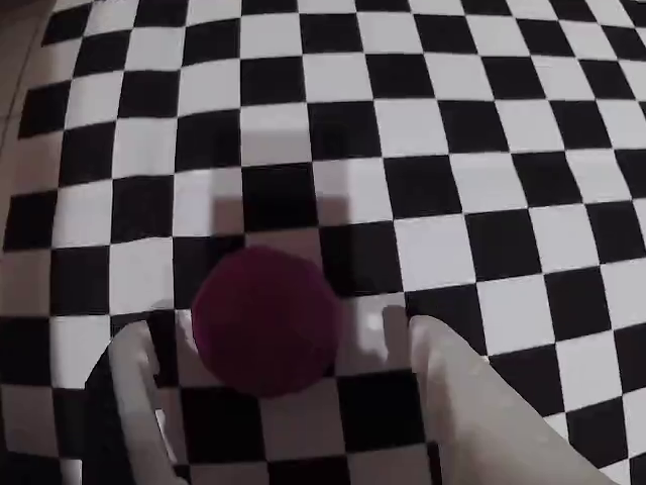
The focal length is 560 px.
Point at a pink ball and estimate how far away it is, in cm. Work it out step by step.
Position in the image: (265, 308)
Edge pixels: (193, 302), (337, 343)
Size in the image = √((337 − 193)² + (343 − 302)²) = 150 px
True size ≈ 3.3 cm
Distance from the camera = focal length × true size ÷ size in the image = 560 × 3.3 ÷ 150 = 12.3 cm
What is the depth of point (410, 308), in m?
0.14
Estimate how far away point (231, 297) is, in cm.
11.3
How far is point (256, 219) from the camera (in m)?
0.15
